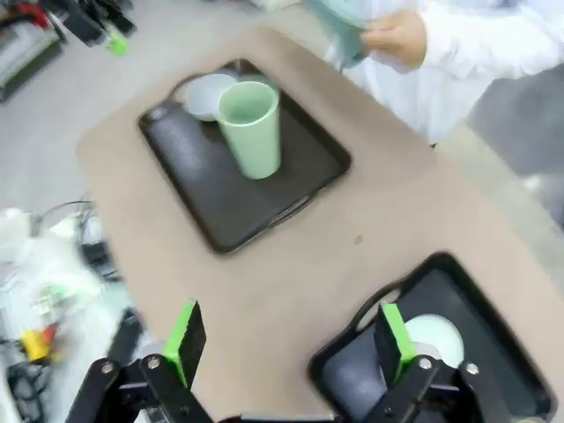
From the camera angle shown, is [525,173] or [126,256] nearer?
[126,256]

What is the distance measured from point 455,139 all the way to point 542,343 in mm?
1406

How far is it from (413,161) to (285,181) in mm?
240

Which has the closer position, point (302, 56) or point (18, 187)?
point (302, 56)

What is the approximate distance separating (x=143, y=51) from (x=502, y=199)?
269.2cm

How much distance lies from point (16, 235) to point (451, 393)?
67.9 cm

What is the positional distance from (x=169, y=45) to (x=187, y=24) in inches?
11.95

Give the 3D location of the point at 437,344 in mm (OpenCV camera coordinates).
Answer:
(205, 169, 375)

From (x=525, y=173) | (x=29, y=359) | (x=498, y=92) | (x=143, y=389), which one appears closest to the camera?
(x=143, y=389)

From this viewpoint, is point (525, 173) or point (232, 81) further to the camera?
point (525, 173)

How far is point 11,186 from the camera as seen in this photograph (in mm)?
1735

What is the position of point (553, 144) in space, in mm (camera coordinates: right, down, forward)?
(1704, -478, 1471)

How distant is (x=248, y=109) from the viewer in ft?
1.521

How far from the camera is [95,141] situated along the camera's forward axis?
0.640 metres

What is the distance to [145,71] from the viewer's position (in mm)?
2016

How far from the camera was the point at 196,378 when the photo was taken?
0.432 m

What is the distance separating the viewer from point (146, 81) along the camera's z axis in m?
1.964

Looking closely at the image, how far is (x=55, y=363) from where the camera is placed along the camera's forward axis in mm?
566

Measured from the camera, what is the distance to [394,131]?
0.580 m

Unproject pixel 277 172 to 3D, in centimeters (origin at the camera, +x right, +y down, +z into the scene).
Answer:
(-1.5, -8.2, 55.5)

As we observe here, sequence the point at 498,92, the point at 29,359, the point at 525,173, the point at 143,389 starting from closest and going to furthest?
the point at 143,389
the point at 29,359
the point at 525,173
the point at 498,92

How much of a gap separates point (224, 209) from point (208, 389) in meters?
0.296

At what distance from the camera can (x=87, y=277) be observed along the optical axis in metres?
0.642
